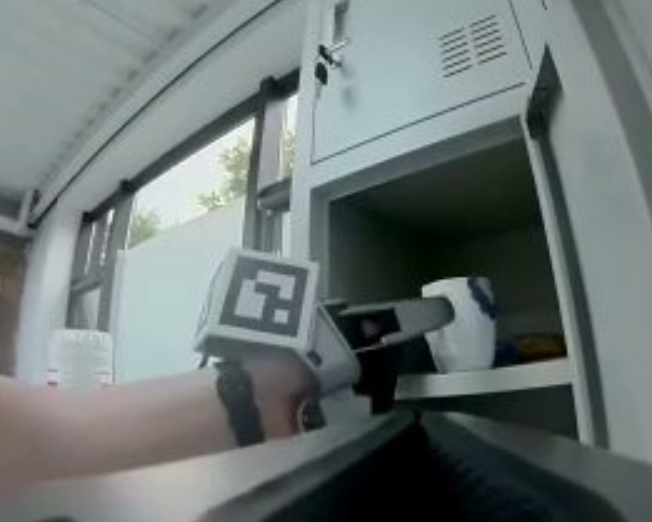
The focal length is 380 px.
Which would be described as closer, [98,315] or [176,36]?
[176,36]

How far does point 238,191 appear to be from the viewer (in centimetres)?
184.6

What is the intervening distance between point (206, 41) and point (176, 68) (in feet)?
0.887

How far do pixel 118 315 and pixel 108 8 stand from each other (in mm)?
1838

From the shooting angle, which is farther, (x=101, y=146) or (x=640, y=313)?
(x=101, y=146)

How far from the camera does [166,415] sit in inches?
9.15

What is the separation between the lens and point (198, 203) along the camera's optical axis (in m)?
2.096

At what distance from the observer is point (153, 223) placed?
244.9 centimetres

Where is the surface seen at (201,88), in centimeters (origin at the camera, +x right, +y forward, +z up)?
(-69.0, 189.7, 88.1)

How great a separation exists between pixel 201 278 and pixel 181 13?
4.451ft

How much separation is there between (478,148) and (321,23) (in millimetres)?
337

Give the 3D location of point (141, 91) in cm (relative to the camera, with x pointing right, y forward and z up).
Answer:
(-108.6, 201.0, 92.0)

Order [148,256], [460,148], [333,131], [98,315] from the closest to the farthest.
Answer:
[460,148], [333,131], [148,256], [98,315]

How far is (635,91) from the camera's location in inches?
4.54

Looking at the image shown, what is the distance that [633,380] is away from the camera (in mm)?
139

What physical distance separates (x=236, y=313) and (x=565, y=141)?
25.6cm

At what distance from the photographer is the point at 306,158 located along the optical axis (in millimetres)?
444

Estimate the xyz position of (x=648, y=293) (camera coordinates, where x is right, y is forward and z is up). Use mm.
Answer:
(127, 116, -17)

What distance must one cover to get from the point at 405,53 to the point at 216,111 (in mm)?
1937

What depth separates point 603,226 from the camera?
0.504 ft

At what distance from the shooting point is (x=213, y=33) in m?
1.650

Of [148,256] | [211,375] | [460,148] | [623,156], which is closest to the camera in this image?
[623,156]

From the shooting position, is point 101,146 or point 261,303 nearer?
point 261,303
